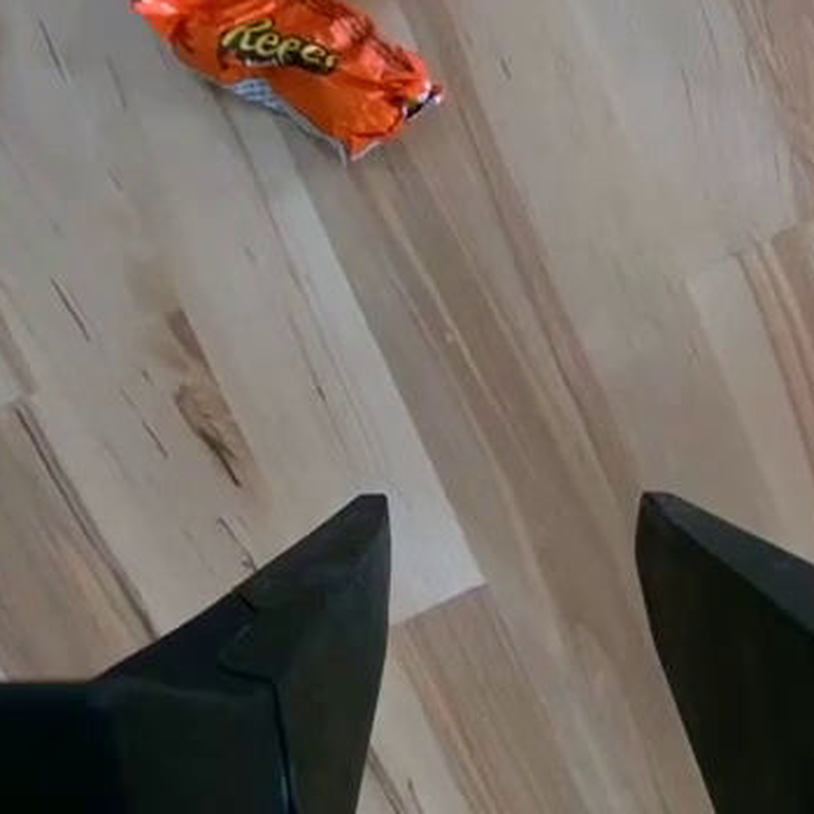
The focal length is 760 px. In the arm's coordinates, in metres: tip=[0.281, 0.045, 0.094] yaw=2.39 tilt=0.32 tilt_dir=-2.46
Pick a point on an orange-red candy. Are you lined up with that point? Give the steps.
Orange-red candy: at (277, 43)
Spot straight below the gripper: (476, 444)
Offset right in the image ≈ -0.051 m
Offset up in the image ≈ 0.101 m
Image right, in the arm's axes = (cos(yaw), sin(yaw)) = (cos(2.39), sin(2.39)) = (-0.731, 0.683)
Image up, in the arm's axes = (-sin(yaw), cos(yaw)) = (-0.683, -0.731)
Move = offset right × image right + offset up × image up = -0.051 × (-0.731, 0.683) + 0.101 × (-0.683, -0.731) = (-0.032, -0.109) m
Target = tip + move = (0.281, 0.045) + (-0.032, -0.109) = (0.249, -0.064) m
Distance to move = √((-0.032)² + (-0.109)²) = 0.114 m
Lined up (within 0.02 m)? 0.114 ≥ 0.02, so no
